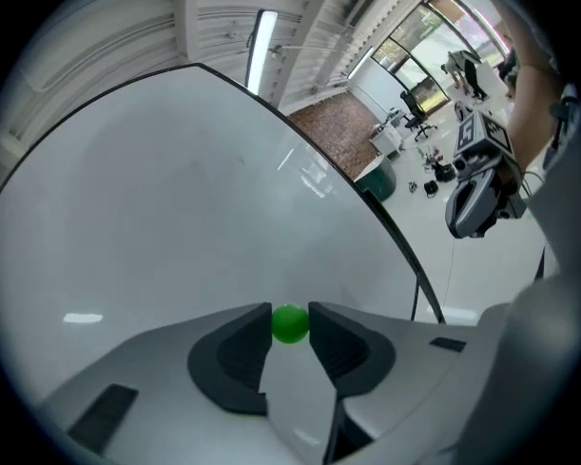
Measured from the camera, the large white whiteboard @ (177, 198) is 16cm away.
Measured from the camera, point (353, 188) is 31cm away.
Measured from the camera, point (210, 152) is 19cm away.
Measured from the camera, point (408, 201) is 189cm away.
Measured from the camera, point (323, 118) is 271cm away.
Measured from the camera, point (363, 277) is 26cm away.
